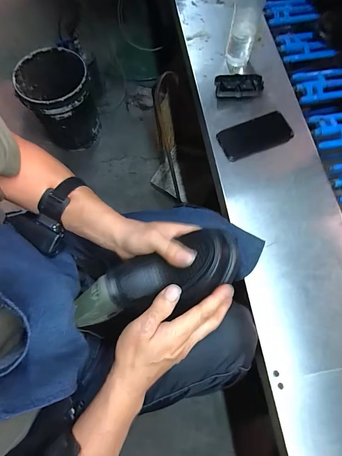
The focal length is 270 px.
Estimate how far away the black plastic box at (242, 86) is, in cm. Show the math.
Edge pixels: (215, 87), (263, 84)
Physical size parallel to the image plane: about 11.7 cm
Size in the image = sqrt((263 - 215)^2 + (87 - 84)^2) = 48 px
Distance = focal length * physical size / size in the image = 270 * 11.7 / 48 = 65.8 cm
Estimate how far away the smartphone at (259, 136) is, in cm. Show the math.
Edge pixels: (221, 148), (288, 123)
Physical size parallel to the image plane: about 16.2 cm
Size in the image = sqrt((288 - 221)^2 + (148 - 123)^2) = 72 px
Distance = focal length * physical size / size in the image = 270 * 16.2 / 72 = 60.8 cm
